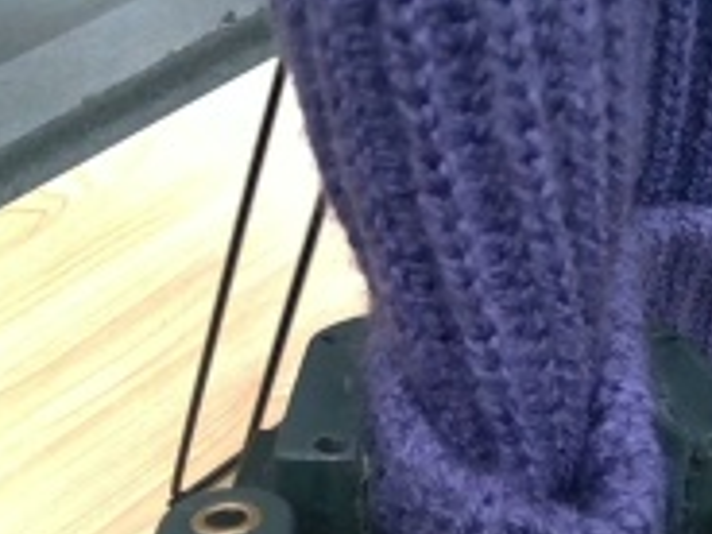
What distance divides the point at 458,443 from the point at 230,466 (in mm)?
255

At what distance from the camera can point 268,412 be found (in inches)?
12.95

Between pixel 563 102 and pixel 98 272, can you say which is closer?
pixel 563 102

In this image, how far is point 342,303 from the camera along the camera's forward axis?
1.182 feet

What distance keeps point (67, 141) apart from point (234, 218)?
3.415ft

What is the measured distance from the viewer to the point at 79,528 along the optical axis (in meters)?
0.303

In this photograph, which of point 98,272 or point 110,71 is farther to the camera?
point 110,71

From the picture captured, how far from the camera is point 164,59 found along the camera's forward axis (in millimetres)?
1466

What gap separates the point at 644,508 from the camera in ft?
0.211

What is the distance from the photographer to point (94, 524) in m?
0.304

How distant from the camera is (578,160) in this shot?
0.061 meters

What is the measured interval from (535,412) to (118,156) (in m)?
0.396

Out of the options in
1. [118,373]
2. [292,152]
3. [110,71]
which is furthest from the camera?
[110,71]

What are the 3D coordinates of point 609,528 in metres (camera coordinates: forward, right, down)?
(0.064, 0.020, 0.021)

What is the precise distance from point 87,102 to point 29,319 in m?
1.117

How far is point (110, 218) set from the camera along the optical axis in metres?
0.406

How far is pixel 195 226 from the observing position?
398mm

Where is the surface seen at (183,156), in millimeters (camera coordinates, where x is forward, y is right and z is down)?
(430, -85, -54)

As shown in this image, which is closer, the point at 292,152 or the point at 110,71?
the point at 292,152

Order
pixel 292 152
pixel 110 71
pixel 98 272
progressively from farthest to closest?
pixel 110 71, pixel 292 152, pixel 98 272

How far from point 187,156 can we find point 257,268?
0.086 m

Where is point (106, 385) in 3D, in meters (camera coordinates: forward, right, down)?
(0.343, -0.100, 0.048)

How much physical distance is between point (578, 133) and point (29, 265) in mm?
368
